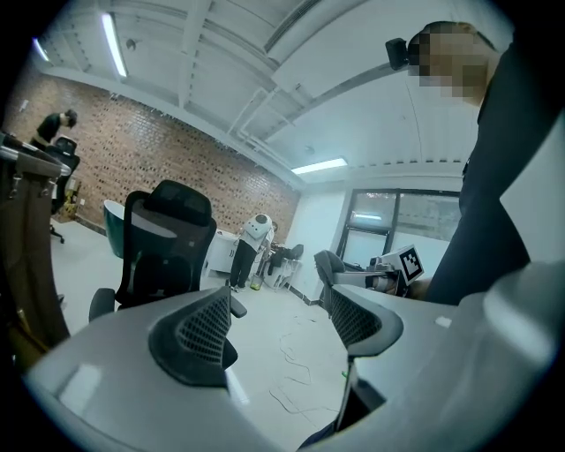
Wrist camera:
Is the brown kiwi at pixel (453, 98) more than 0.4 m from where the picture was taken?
I can't tell, because I don't see any brown kiwi.
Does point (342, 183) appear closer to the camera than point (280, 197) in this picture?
Yes.
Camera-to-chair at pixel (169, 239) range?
About 0.58 m.
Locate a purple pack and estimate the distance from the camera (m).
I can't spot any purple pack.
